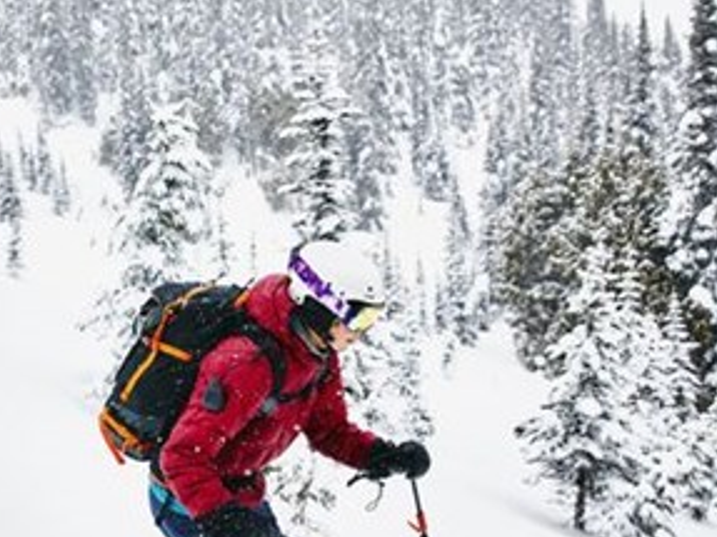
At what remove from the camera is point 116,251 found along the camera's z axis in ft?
64.5

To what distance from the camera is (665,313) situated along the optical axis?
32.0 m

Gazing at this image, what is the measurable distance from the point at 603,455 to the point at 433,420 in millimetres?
16063

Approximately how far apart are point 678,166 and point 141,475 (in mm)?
27145

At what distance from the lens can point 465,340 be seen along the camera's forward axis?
5438cm

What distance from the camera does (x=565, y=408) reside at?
60.6 feet

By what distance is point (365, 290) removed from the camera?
4245mm

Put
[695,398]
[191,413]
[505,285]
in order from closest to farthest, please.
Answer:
[191,413]
[695,398]
[505,285]

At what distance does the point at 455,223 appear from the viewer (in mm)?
72686

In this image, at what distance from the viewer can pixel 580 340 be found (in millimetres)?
18626

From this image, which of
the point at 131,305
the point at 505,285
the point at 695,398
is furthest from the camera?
the point at 505,285

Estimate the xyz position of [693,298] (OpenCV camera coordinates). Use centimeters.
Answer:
(1081, 100, 3183)

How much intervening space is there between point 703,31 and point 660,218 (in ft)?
23.4

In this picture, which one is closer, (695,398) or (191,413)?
(191,413)

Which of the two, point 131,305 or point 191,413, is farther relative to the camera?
point 131,305

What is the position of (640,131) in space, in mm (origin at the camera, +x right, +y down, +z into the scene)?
(13031, -6590, 45073)

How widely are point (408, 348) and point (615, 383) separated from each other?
14.1 m

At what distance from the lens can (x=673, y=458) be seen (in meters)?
17.1

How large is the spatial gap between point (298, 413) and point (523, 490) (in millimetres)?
21049

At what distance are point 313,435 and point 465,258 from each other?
58.4m

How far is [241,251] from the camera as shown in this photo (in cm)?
7713

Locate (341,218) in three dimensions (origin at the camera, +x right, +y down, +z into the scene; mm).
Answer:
(-478, -1083, 19130)
